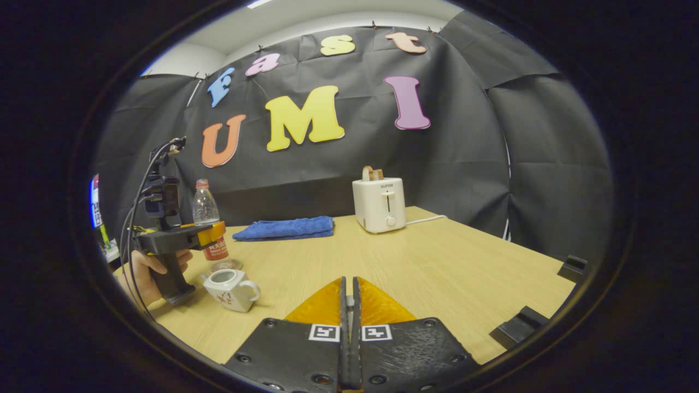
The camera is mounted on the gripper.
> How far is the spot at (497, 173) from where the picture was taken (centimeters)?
64.7 centimeters
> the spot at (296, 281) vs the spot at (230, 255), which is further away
The spot at (230, 255)
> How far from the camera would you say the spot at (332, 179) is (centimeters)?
76.5 centimeters
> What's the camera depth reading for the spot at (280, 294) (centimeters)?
25.7 centimeters
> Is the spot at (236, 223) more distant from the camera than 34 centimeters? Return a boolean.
True
